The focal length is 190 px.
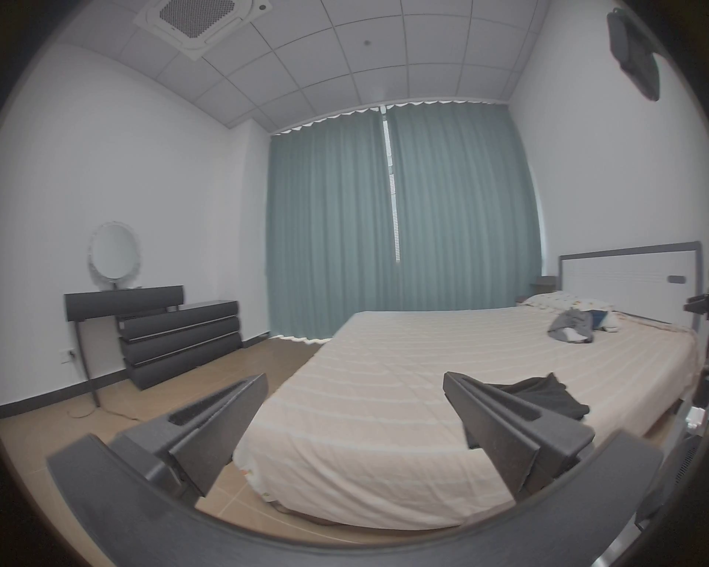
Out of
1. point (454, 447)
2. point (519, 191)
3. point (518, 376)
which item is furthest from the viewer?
point (519, 191)

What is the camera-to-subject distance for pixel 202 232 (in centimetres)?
180.6

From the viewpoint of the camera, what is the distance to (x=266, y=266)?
7.734 ft

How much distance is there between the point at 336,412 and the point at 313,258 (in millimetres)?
1927

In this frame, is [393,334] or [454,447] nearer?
[454,447]

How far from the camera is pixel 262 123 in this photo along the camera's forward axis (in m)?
2.003

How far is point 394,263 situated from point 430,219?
604 mm

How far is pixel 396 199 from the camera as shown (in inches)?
75.79

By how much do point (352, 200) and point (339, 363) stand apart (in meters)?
1.825

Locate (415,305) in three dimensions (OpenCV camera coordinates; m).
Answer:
(0.649, 0.225, 1.936)

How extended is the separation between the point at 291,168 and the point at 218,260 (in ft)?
4.835

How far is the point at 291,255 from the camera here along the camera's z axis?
226.4 centimetres

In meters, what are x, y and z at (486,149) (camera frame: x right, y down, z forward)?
(1.502, -1.514, 1.613)

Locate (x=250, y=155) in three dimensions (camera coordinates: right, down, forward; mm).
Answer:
(-1298, -1619, 1970)

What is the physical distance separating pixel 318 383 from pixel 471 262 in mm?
1876

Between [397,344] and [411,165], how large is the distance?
6.241 ft

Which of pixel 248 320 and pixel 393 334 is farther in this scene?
pixel 248 320

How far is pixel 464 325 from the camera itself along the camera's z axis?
1106mm

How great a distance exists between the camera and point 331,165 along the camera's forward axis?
2.089 metres

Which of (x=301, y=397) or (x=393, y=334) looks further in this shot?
(x=393, y=334)

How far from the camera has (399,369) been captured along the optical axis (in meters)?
0.629

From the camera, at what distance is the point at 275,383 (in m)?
1.267

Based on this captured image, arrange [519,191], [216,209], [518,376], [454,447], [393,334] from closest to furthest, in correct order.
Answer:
[454,447] < [518,376] < [393,334] < [519,191] < [216,209]
